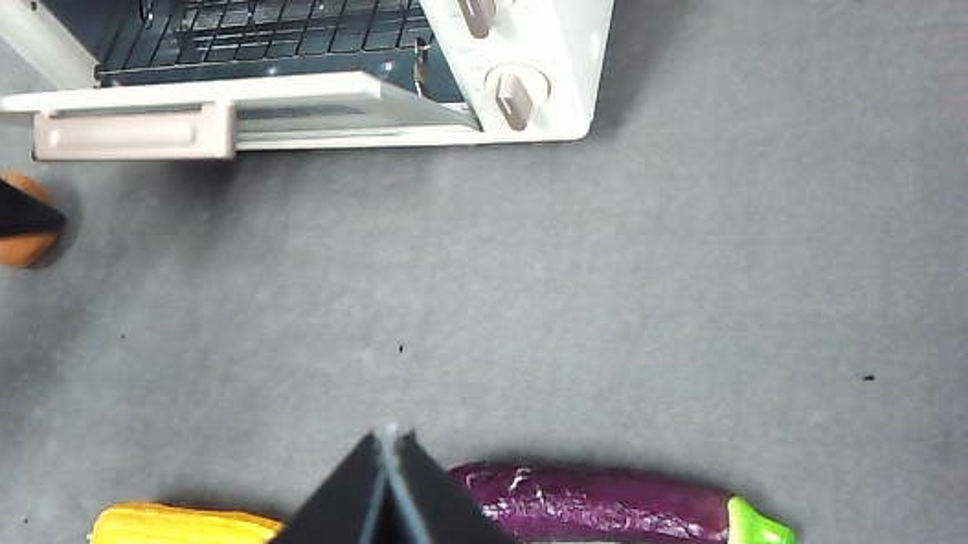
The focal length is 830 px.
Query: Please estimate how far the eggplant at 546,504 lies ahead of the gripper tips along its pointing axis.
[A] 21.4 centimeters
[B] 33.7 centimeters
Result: A
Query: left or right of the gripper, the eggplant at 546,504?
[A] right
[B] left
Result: A
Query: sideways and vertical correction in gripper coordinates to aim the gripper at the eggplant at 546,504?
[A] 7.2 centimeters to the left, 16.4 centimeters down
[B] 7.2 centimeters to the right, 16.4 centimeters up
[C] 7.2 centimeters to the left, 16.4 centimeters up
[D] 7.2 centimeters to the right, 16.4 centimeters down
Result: D
